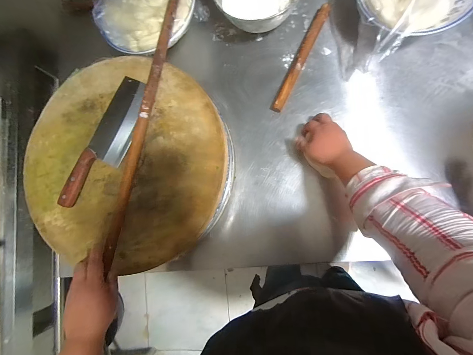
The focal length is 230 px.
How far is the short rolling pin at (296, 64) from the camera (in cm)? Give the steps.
Edge pixels: (327, 2), (274, 111)
Real size ≈ 28.6 cm
Apparent size = √((327 − 274)² + (111 − 2)²) = 121 px
Depth = focal length × real size / apparent size = 230 × 28.6 / 121 = 54.4 cm
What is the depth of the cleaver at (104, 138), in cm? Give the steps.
Edge pixels: (141, 82), (71, 207)
Real size ≈ 30.2 cm
Apparent size = √((141 − 71)² + (207 − 82)²) = 143 px
Depth = focal length × real size / apparent size = 230 × 30.2 / 143 = 48.6 cm
